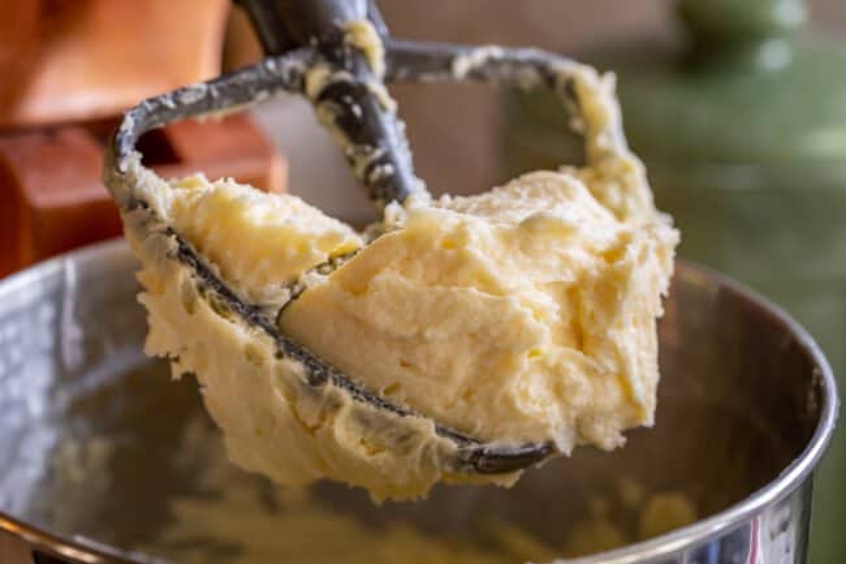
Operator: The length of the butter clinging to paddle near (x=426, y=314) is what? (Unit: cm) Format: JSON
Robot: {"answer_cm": 12.5}
